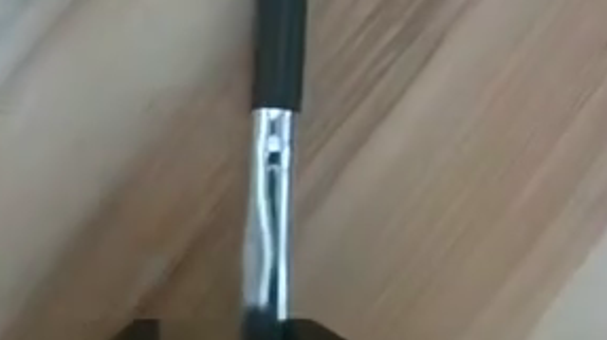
- Check: the point at (597, 267) nearer than 0.3 m to camera?
- Yes
- What's the camera's distance to the point at (449, 205) (m)?
- 0.121 m
- What depth would a depth sensor at the camera report for the point at (157, 106) (m)?
- 0.105 m
- Say how much deeper the point at (464, 334) sits than the point at (3, 317). Give it in m.
- 0.024 m
- How far does the point at (341, 180) lie from the point of view of this shot (m)?
- 0.115 m
- Quick one: depth of the point at (377, 13) (m)?
- 0.117 m
